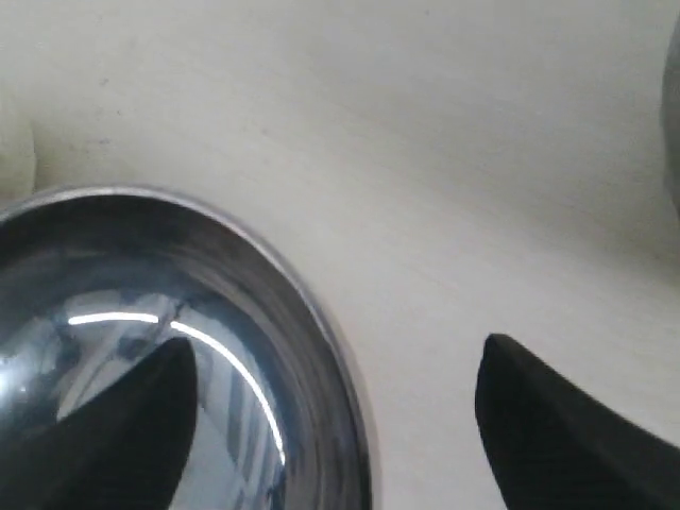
The picture puts pixel (405, 157) at a depth of 18.3 cm.
distance from pixel (379, 115) to pixel (405, 157) is roughly 2.0 cm
Between pixel (655, 449) and pixel (87, 47), the greater distance from the camera belongs to pixel (87, 47).
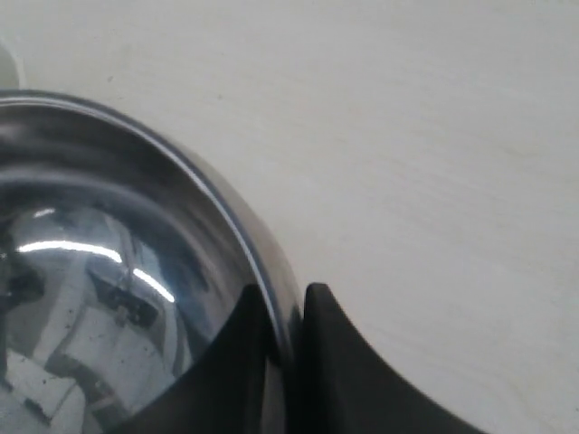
The picture puts pixel (321, 76) at a depth of 21.1 cm.
distance from pixel (551, 210) to pixel (113, 213) is roughly 15.3 cm
Between pixel (551, 210) and pixel (213, 99), the greater distance from the camera belongs to pixel (213, 99).
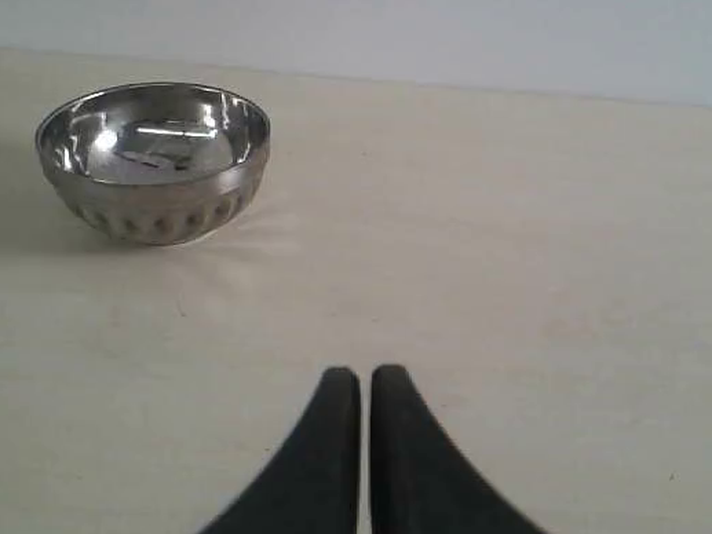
The picture puts pixel (512, 168) at a depth of 54.6 cm.
distance from pixel (512, 168) to pixel (203, 275) is roughly 27.3 cm
Between pixel (185, 48) and pixel (203, 275), the greater distance from the camera belongs to pixel (185, 48).
